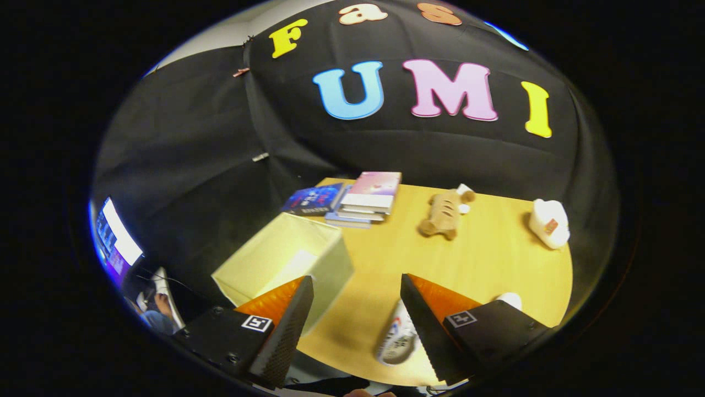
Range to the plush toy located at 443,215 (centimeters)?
That's 49.2 centimeters.
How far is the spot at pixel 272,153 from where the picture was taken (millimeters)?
I'd estimate 1060 millimeters.
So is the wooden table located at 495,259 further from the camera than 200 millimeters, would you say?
Yes
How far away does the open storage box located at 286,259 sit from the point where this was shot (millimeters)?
Maybe 500 millimeters.
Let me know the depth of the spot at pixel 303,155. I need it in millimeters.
It's about 1059 millimeters away.
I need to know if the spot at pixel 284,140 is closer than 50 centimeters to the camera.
No
